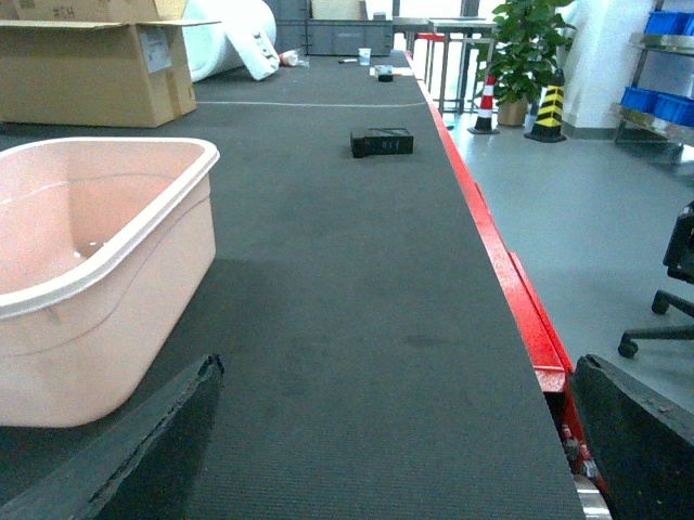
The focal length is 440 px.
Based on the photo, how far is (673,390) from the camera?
1365mm

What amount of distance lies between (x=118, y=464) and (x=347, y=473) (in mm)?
267

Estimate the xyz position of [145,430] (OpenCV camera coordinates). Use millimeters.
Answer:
(-36, 28, 75)

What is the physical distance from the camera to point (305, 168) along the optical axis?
34.73 inches

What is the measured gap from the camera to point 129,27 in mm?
1023

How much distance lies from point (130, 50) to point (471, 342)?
3.563 feet

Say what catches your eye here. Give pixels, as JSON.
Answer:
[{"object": "potted plant", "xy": [526, 42]}]

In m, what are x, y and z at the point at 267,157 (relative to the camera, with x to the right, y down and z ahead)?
(-0.188, -0.242, 0.937)

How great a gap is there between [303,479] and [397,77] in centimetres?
200.7

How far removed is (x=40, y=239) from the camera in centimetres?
49.4

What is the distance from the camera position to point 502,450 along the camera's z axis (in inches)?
12.69

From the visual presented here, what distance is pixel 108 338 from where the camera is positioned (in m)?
0.307

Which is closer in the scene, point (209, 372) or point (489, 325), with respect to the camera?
point (209, 372)

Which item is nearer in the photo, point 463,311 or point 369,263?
point 463,311

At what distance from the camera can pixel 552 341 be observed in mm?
428

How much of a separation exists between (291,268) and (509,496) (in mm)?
349

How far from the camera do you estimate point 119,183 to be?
52.0 centimetres

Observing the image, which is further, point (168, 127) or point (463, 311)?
point (168, 127)
